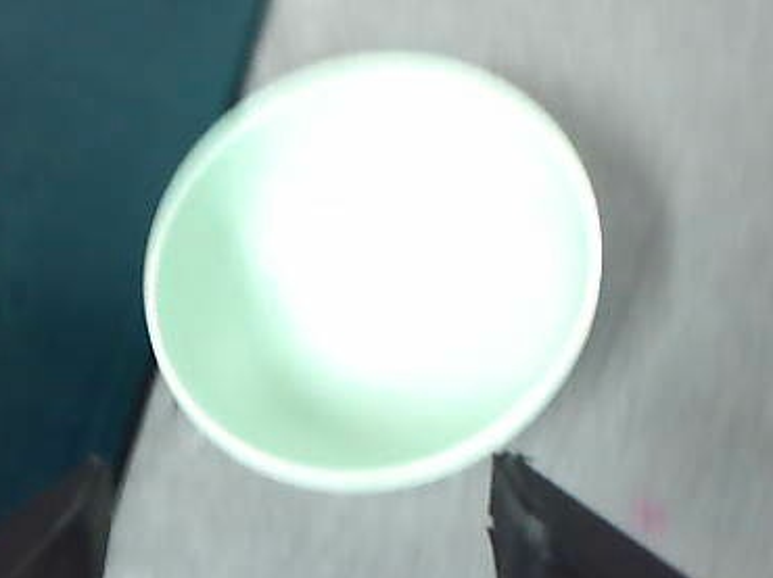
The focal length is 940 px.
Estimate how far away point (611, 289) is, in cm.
30.9
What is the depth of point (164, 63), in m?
0.39
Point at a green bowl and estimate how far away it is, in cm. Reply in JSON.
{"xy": [372, 266], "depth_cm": 33.7}
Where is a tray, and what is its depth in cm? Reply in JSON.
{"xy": [9, 234], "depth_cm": 37.7}
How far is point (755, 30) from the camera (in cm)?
32.7
